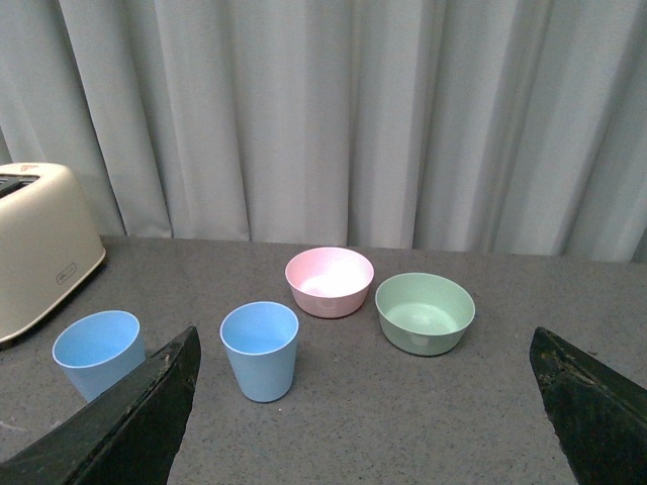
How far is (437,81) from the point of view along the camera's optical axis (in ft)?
1.935

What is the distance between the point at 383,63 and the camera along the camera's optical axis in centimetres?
56.0

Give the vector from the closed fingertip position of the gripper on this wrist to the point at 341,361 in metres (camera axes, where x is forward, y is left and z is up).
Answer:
(0.367, -0.012, -0.110)

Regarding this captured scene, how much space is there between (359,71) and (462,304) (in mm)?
359

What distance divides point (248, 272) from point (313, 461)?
324mm

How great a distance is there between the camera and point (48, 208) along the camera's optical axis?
1.705 feet

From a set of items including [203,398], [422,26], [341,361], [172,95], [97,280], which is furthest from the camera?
[97,280]

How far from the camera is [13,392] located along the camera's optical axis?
0.432 metres

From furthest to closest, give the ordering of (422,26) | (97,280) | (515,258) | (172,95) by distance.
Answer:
(515,258) → (97,280) → (172,95) → (422,26)

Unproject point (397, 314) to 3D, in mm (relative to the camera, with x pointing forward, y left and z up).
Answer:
(532, -97, -89)

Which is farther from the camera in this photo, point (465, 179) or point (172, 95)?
point (465, 179)

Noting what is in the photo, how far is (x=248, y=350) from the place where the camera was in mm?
429

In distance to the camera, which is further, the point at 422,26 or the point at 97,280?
the point at 97,280

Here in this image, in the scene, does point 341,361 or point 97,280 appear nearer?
point 341,361

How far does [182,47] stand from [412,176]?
37.7cm

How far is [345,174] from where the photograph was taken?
0.651 m

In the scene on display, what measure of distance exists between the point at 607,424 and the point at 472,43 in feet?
1.937

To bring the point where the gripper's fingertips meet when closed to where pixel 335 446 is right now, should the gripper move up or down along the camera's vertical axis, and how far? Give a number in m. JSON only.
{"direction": "down", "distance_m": 0.163}

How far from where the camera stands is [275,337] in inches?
17.11

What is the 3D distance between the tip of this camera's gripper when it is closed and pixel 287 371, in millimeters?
320

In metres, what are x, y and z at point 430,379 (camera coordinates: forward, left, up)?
(0.443, -0.117, -0.146)

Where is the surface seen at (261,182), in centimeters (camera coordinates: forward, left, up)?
(66.5, 10.3, 10.7)

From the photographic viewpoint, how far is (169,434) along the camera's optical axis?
0.274 ft

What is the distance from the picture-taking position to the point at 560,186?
62.8 centimetres

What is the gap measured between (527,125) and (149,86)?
0.579 meters

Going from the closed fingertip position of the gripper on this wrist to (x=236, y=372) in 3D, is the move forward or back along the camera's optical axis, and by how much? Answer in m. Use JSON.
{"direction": "forward", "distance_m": 0.296}

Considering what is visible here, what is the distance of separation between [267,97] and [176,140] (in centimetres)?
16.2
